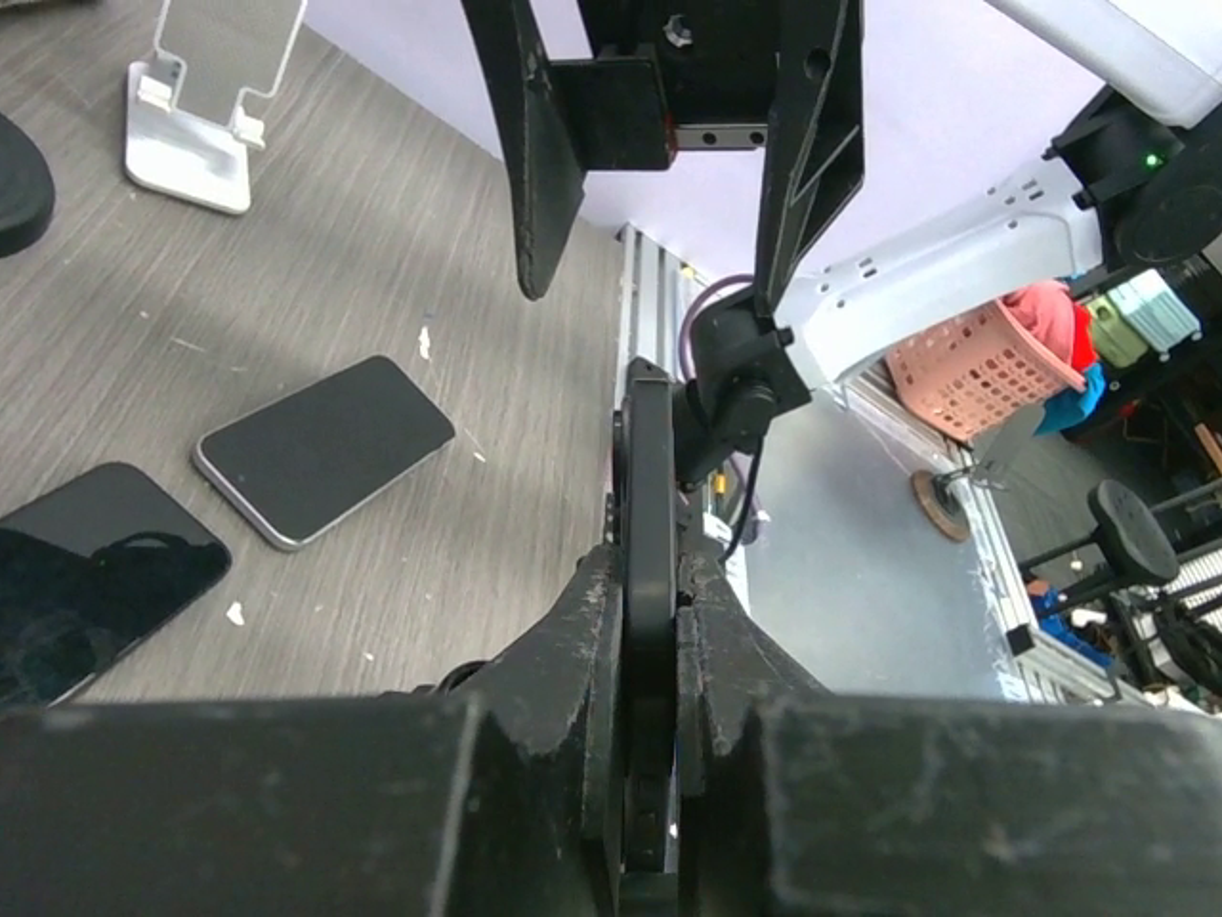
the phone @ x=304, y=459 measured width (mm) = 71
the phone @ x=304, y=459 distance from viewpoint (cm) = 42.6
